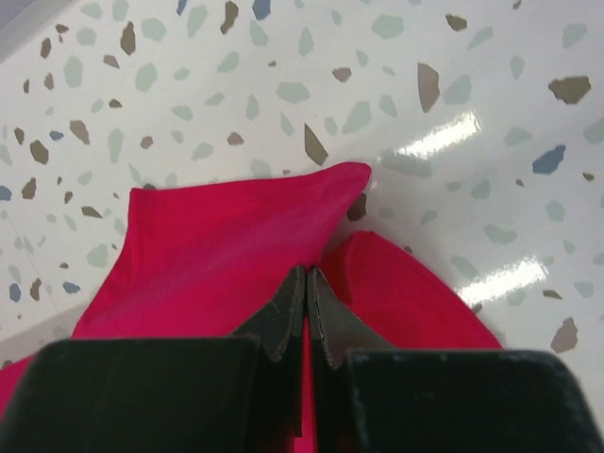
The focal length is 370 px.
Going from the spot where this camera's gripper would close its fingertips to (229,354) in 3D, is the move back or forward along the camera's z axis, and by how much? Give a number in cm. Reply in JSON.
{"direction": "back", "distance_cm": 11.6}

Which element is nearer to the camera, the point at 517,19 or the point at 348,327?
the point at 348,327

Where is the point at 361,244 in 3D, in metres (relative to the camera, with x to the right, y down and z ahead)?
(0.032, 0.008, 0.224)

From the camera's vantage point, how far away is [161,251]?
0.257 metres

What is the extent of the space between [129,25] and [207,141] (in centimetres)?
9.2

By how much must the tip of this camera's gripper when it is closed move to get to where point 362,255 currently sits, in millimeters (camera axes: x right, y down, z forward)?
(33, -4, 75)

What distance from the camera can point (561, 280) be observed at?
213 millimetres

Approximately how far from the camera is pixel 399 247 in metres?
0.229

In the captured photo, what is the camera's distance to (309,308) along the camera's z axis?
10.3 centimetres

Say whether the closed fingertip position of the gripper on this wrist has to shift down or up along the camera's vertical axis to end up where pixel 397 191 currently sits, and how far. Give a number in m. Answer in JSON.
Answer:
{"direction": "up", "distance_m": 0.043}

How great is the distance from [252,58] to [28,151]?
187 millimetres

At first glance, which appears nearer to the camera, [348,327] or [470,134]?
[348,327]

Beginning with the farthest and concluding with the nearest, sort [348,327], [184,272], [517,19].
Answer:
[184,272], [517,19], [348,327]

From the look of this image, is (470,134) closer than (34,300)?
Yes

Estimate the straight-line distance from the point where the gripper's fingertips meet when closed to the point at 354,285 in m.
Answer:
0.083

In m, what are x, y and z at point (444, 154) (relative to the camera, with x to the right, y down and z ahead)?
(0.079, -0.046, 0.217)

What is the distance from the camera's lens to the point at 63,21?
0.253 m

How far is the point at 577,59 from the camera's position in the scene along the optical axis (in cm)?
19.6

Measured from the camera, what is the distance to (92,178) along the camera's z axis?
0.881 feet

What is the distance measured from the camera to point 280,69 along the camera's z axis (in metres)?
0.229

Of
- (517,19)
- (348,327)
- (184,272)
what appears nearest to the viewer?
(348,327)

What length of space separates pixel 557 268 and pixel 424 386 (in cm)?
22.5

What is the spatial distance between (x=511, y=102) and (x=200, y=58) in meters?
0.191

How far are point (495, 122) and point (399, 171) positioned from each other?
0.059 meters

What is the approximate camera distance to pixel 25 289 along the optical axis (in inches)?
11.71

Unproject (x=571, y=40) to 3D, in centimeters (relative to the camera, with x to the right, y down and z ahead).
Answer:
(13.9, -10.2, 19.5)

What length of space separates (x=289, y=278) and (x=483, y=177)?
0.145 meters
